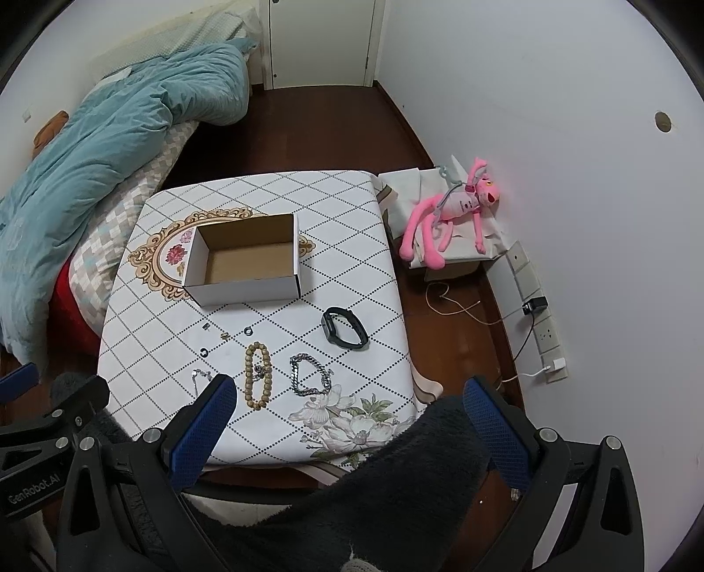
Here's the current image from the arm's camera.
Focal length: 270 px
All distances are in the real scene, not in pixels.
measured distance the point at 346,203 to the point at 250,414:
0.42 meters
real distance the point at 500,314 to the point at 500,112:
0.69 meters
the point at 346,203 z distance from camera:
0.53 meters
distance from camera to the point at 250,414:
0.34 meters
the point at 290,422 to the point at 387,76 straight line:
2.23 meters
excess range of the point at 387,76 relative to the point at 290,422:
1.19 meters
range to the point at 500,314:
0.85 meters
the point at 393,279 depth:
0.45 meters
